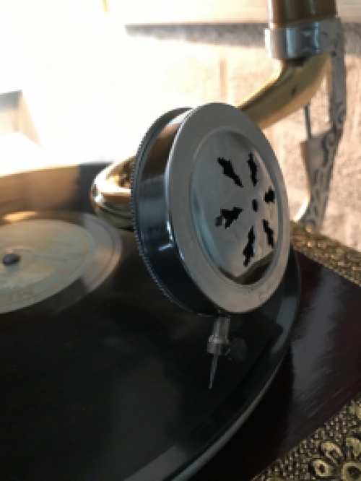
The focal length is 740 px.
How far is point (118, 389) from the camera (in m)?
0.215
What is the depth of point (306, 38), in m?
0.269
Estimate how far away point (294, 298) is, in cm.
24.4
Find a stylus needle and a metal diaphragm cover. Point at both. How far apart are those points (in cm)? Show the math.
Stylus needle: at (213, 370), depth: about 21.1 cm
Metal diaphragm cover: at (211, 210), depth: about 20.3 cm
Gap across the image: about 4.5 cm
Depth gap = 21.1 - 20.3 = 0.8 cm
Straight-line distance = sqrt(gap across the image^2 + depth gap^2) = sqrt(4.5^2 + 0.8^2) = 4.6 cm
